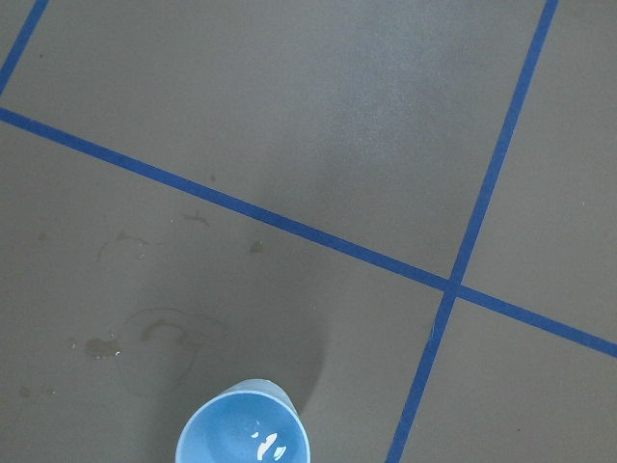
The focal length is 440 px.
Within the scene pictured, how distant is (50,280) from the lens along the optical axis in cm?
34.2

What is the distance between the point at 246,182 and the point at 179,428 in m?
0.19

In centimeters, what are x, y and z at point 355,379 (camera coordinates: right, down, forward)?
(3.6, 11.5, 34.1)

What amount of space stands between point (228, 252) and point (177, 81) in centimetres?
14.6

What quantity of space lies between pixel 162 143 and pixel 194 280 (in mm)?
113

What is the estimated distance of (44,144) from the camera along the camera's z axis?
0.35m

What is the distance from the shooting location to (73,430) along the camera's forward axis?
1.085 ft

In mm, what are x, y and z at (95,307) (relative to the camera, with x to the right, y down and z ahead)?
(-163, 59, 341)

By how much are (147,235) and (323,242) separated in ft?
0.45

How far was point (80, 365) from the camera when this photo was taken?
0.34 meters

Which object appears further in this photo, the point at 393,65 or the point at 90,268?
the point at 393,65

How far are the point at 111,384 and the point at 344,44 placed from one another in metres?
0.33

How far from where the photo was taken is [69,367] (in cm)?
33.6

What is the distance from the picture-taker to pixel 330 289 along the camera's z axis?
0.35 m

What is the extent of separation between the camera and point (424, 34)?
373 millimetres

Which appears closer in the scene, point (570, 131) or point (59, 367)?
point (59, 367)

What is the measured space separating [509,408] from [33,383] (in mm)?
363

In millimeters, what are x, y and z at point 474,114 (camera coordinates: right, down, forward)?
(137, -95, 367)

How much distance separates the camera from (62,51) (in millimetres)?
362

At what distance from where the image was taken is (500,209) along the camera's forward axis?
358mm
